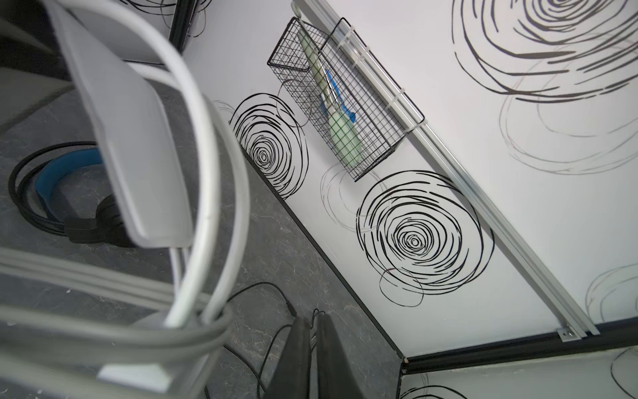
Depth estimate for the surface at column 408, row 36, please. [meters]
The depth is 0.444 m.
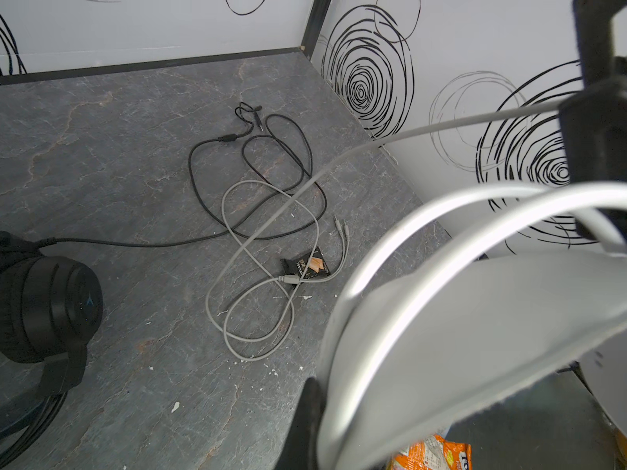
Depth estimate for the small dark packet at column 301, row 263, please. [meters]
The depth is 0.462 m.
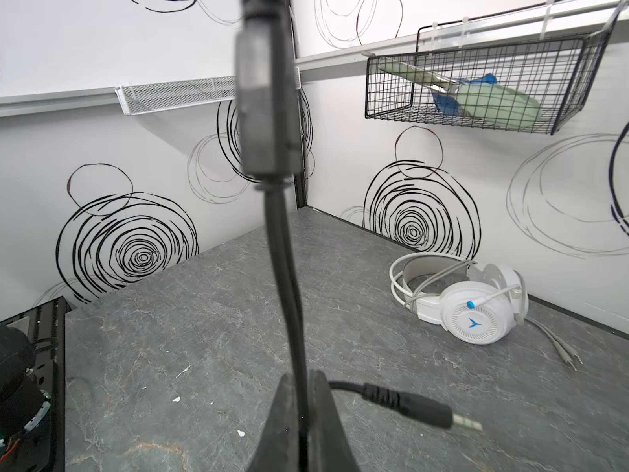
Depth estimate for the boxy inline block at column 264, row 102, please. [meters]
The depth is 0.054 m.
